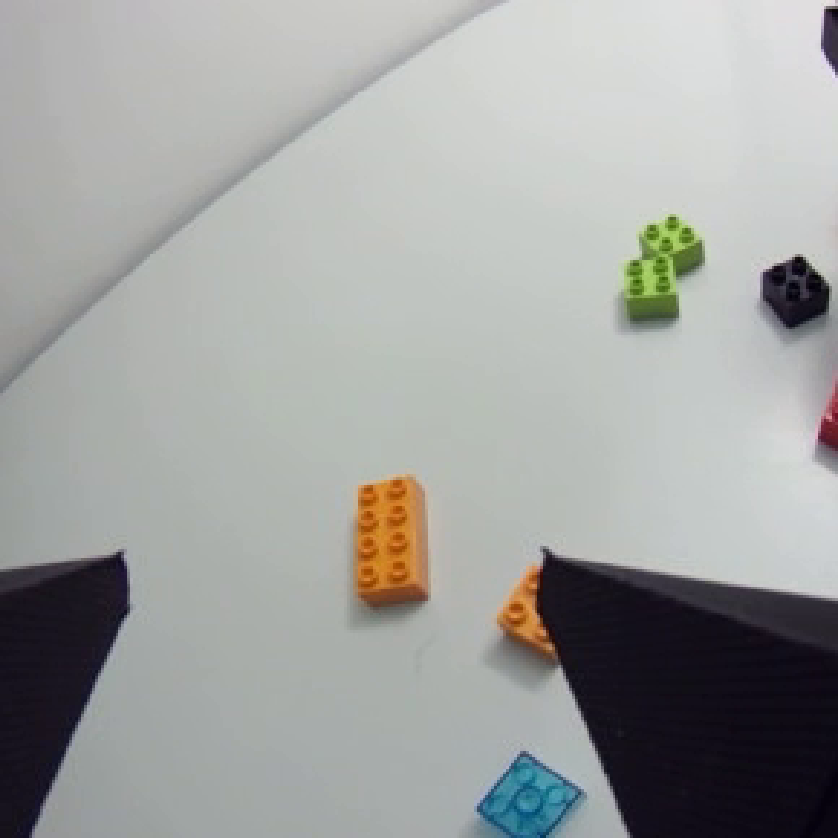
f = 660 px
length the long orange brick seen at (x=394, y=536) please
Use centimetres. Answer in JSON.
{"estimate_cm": 6.5}

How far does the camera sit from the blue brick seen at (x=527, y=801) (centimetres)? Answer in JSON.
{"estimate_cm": 21.3}

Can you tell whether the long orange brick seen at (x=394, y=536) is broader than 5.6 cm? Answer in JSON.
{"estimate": false}

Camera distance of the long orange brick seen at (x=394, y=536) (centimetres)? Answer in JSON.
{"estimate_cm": 31.8}

